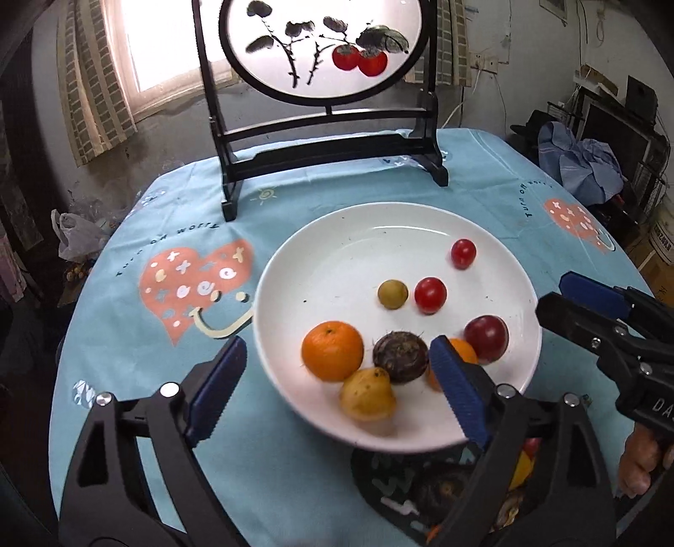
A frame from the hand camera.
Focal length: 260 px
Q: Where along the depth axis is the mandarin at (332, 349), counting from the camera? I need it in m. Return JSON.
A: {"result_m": 0.167}
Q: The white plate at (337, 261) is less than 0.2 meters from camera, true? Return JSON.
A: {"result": false}
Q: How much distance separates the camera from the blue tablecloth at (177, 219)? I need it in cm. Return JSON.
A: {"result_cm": 36.3}
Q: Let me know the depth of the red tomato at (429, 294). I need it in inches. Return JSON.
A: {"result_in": 8.2}
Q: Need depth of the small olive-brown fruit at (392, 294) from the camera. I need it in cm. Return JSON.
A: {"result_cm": 21.8}
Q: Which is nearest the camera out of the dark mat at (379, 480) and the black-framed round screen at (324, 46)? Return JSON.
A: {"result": "dark mat"}
